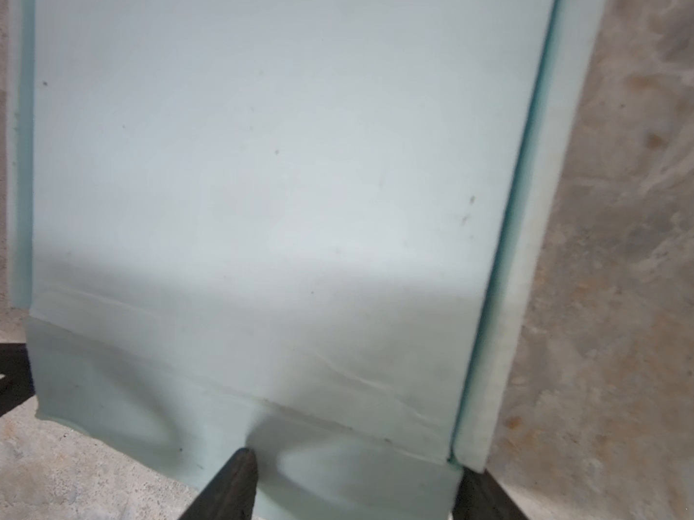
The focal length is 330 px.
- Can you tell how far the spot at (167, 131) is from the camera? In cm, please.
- approx. 9.5 cm
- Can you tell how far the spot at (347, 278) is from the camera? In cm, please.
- approx. 8.1 cm
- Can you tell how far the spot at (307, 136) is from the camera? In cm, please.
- approx. 8.3 cm
